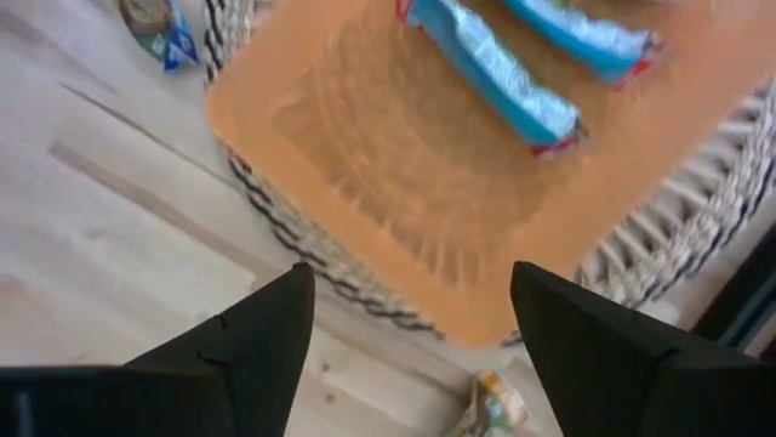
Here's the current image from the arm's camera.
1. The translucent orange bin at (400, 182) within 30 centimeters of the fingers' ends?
Yes.
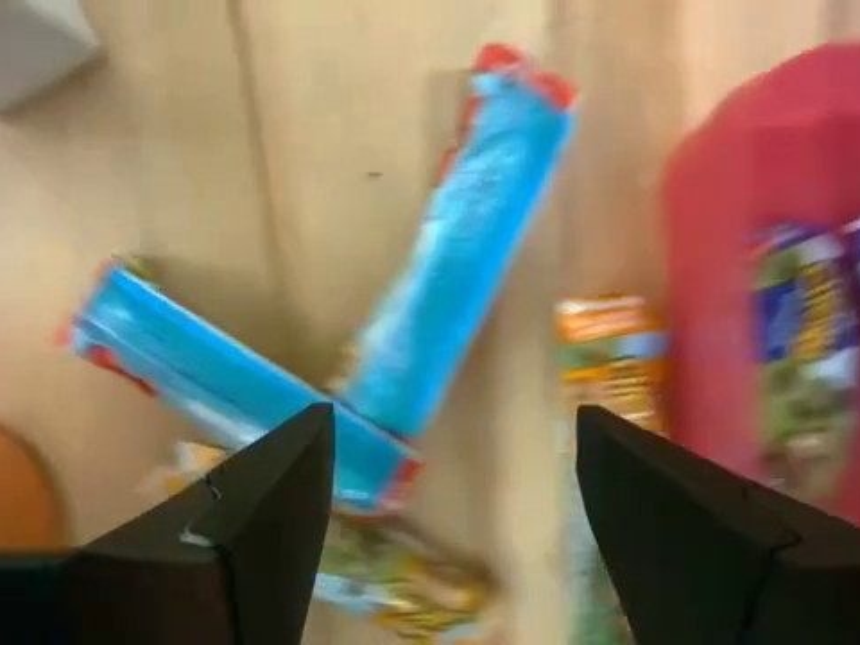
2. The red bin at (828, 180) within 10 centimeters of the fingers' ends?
No.
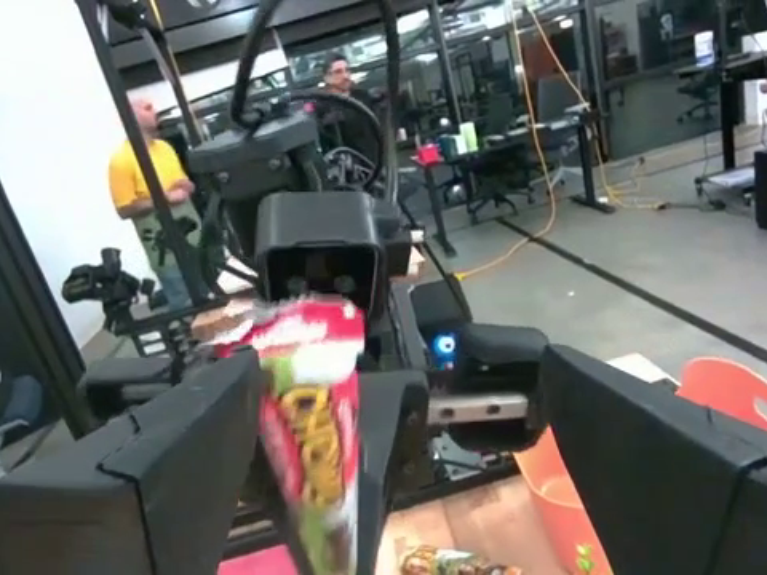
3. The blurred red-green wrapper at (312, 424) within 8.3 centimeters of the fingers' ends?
Yes.
